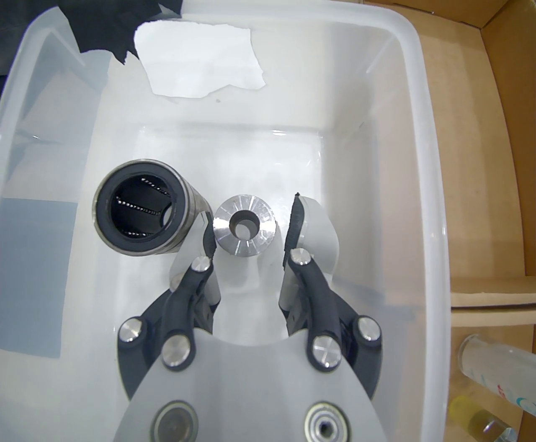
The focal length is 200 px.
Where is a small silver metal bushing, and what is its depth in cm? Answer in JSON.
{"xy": [255, 239], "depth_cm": 12.0}
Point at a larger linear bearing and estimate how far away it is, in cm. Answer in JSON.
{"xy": [140, 206], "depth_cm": 12.5}
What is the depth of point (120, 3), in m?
0.087
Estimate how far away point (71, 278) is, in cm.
16.0
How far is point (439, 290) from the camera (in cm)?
7.5
